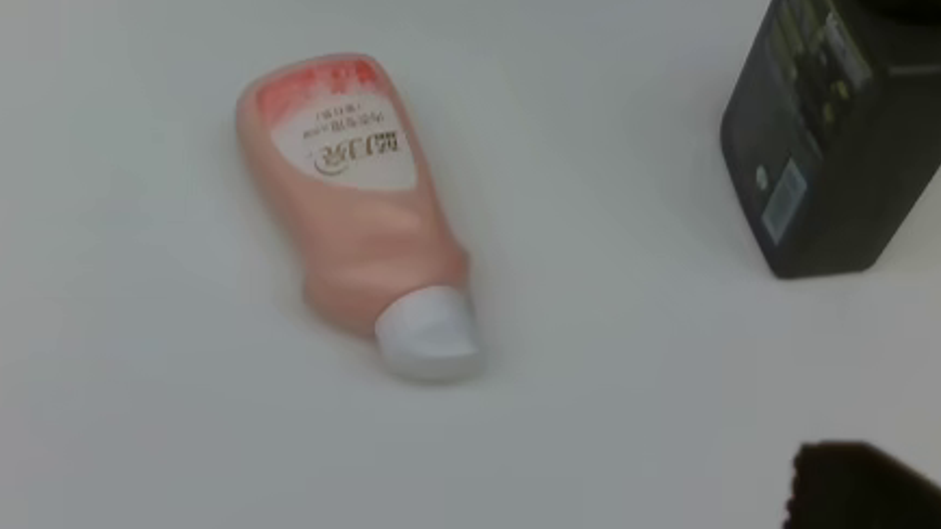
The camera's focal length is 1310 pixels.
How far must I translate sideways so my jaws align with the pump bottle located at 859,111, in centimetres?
right by 14.3 centimetres
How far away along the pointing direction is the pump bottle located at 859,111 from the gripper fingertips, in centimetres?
around 22.9 centimetres
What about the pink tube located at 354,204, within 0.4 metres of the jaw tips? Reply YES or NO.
YES
